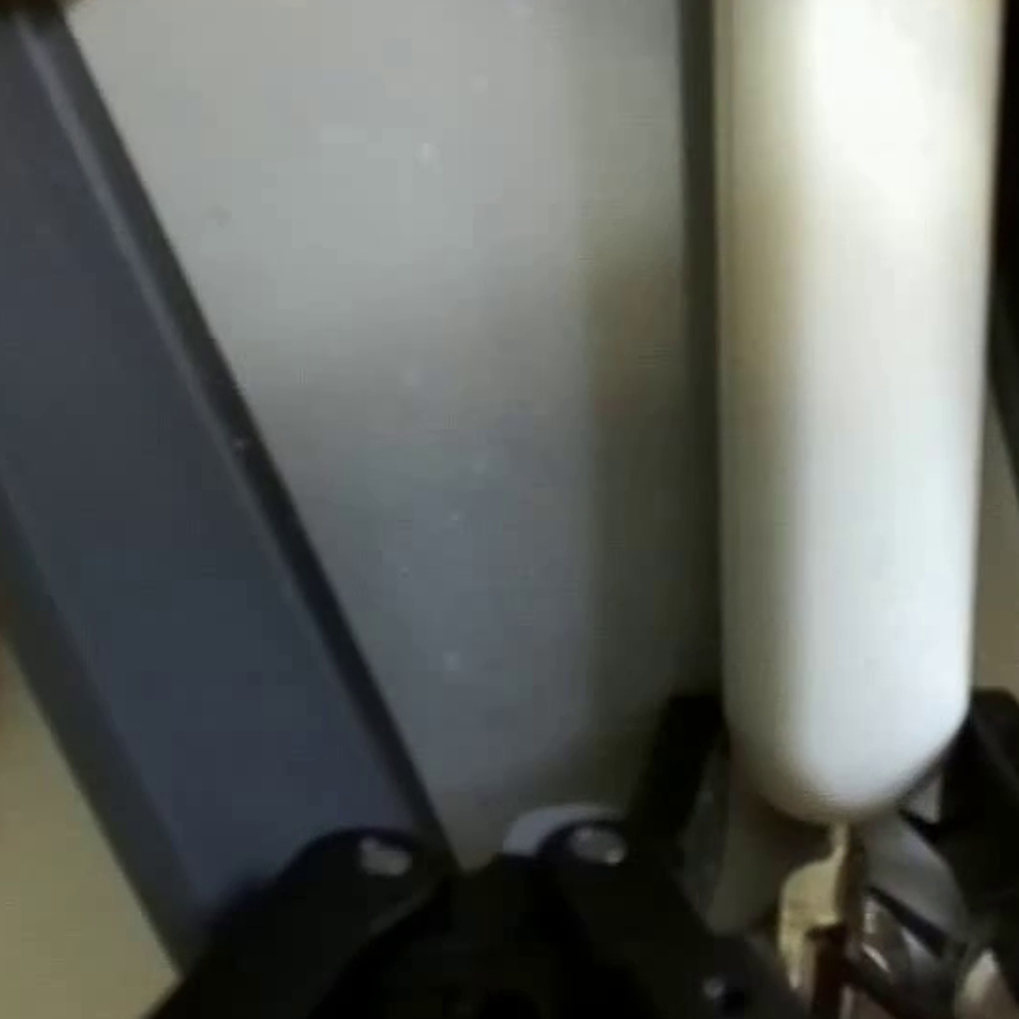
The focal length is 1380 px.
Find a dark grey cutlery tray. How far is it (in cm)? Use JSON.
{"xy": [112, 417], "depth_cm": 12.9}
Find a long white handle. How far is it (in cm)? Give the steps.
Location: (854, 381)
Opposite edges: (724, 385), (984, 385)
Apparent size = 984 - 724 = 260 px
Physical size ≈ 2.7 cm
Distance from the camera = focal length * physical size / apparent size = 1380 * 2.7 / 260 = 14.3 cm
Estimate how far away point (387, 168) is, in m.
0.147
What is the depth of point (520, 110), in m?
0.148
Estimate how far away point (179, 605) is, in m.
0.132
